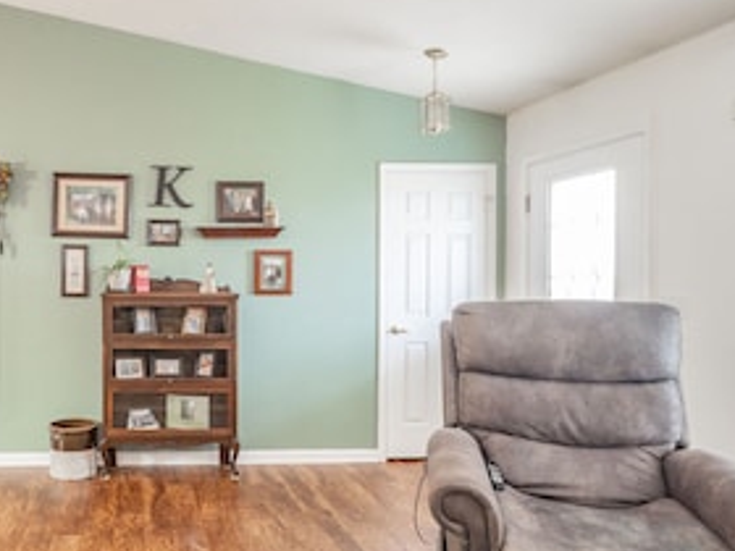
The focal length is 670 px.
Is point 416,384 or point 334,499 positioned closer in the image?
point 334,499

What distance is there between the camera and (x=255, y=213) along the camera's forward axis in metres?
4.32

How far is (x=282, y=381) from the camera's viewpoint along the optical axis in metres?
4.40

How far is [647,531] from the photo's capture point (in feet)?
7.36

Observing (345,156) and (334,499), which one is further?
(345,156)

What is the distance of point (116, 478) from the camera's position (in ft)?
12.4

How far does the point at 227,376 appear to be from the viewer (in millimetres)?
4059

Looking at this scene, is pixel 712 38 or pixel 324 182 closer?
pixel 712 38

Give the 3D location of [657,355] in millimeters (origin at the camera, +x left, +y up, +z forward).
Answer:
(-957, -288, 2692)

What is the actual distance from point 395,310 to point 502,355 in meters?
2.01

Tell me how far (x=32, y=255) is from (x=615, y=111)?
344 centimetres

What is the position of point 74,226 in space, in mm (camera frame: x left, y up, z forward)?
(1858, 310, 3943)

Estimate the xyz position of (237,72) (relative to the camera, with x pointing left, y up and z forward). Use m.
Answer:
(0.88, 1.32, 4.33)

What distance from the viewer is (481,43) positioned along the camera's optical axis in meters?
3.80

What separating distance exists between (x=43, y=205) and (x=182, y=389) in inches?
57.8

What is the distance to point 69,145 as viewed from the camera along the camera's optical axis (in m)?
3.96

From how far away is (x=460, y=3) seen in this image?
11.0ft

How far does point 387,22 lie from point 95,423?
2.84m

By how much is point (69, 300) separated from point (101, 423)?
81 centimetres

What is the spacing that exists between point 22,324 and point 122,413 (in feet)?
2.82

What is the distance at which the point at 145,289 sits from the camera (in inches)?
155
